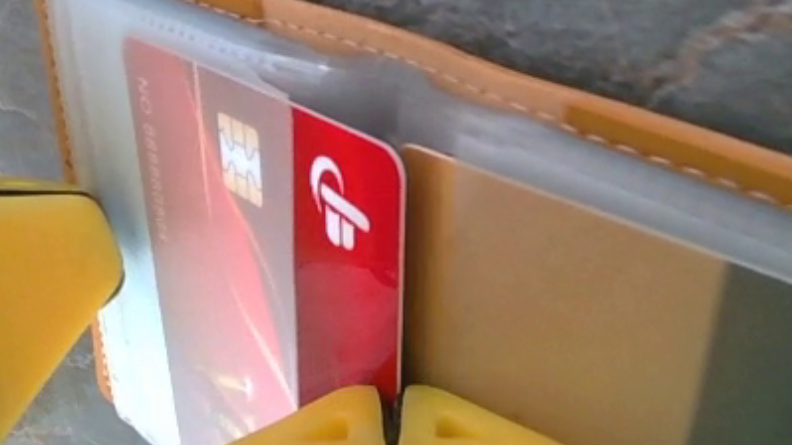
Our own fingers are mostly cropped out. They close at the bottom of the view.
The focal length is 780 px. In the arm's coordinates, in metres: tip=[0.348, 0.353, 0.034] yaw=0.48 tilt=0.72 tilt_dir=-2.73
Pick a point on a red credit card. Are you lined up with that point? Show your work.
Red credit card: at (340, 259)
Spot straight below the gripper: (466, 370)
Offset right in the picture ≈ -0.010 m
Offset up in the picture ≈ 0.020 m
Picture right, in the arm's axes = (cos(yaw), sin(yaw)) = (cos(0.48), sin(0.48)) = (0.887, 0.462)
Picture up, in the arm's axes = (-sin(yaw), cos(yaw)) = (-0.462, 0.887)
Move = offset right × picture right + offset up × picture up = -0.010 × (0.887, 0.462) + 0.020 × (-0.462, 0.887) = (-0.018, 0.013) m
Target = tip + move = (0.348, 0.353) + (-0.018, 0.013) = (0.330, 0.366) m
Distance to move = √((-0.018)² + 0.013²) = 0.022 m
Lined up (within 0.02 m)? 0.022 ≥ 0.02, so no
